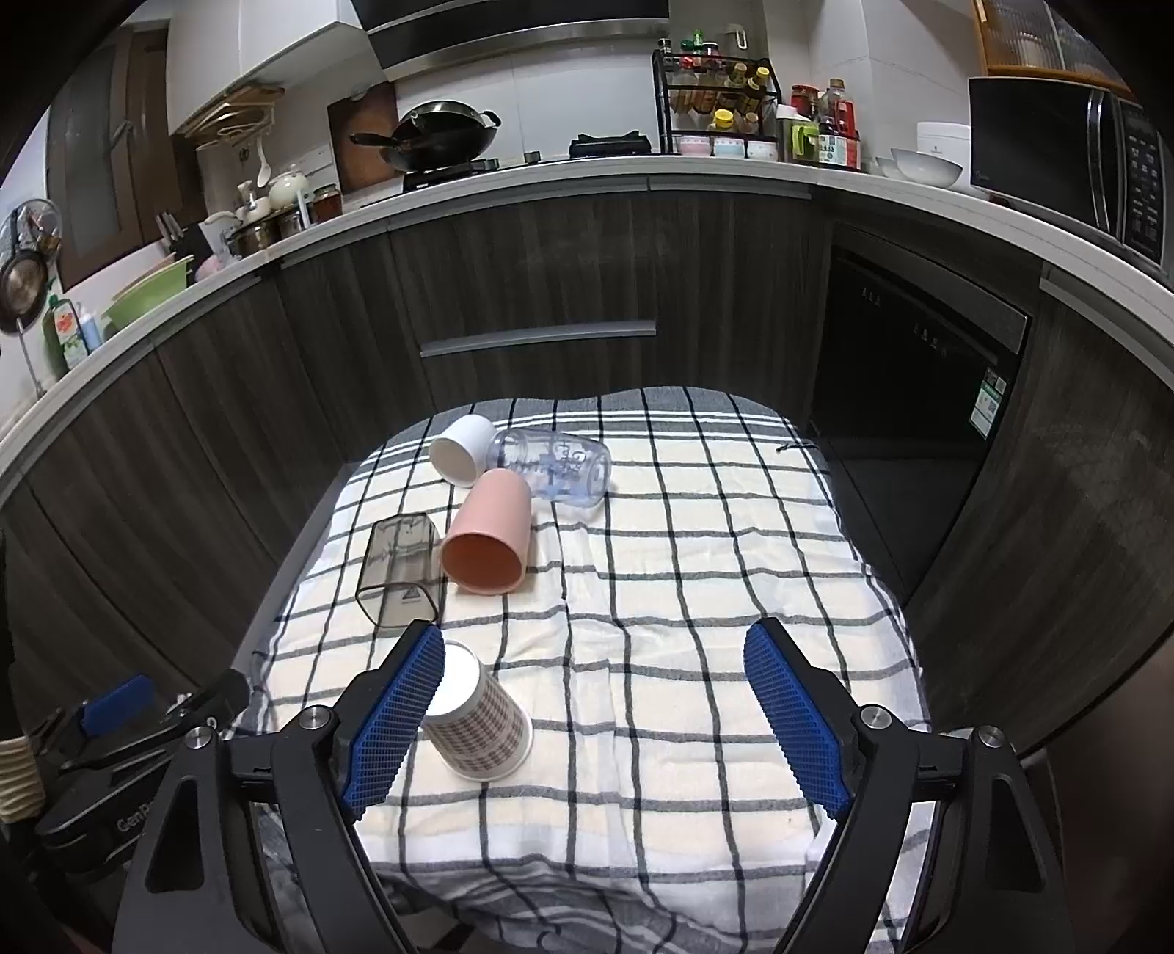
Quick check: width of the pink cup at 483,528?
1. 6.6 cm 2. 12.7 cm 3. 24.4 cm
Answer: 1.
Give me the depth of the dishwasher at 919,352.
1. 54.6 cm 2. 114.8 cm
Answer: 1.
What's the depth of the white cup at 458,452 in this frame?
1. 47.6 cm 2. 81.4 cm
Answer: 1.
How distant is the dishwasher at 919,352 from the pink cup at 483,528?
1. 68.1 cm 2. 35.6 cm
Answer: 1.
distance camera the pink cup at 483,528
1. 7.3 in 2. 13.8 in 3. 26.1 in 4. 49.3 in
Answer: 2.
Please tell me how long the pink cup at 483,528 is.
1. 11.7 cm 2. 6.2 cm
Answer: 1.
